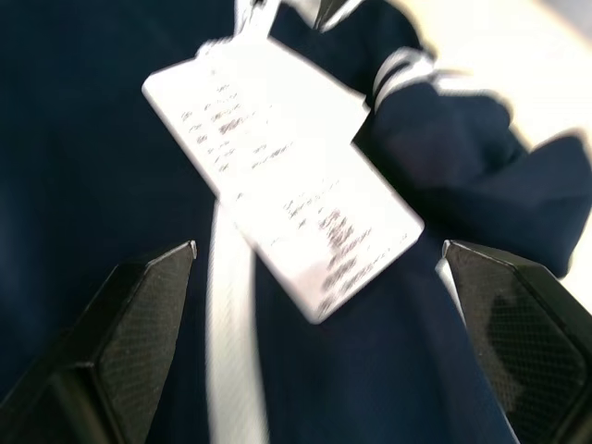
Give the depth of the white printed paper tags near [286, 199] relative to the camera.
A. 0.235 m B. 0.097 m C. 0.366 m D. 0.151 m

D. 0.151 m

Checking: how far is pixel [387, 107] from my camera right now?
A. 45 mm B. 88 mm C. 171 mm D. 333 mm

C. 171 mm

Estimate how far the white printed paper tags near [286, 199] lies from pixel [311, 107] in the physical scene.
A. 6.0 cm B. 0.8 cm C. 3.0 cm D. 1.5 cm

A. 6.0 cm

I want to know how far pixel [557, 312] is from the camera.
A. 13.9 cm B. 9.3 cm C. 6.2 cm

C. 6.2 cm

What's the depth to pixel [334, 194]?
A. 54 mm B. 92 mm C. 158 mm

C. 158 mm

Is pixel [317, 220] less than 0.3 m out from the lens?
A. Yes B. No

A. Yes

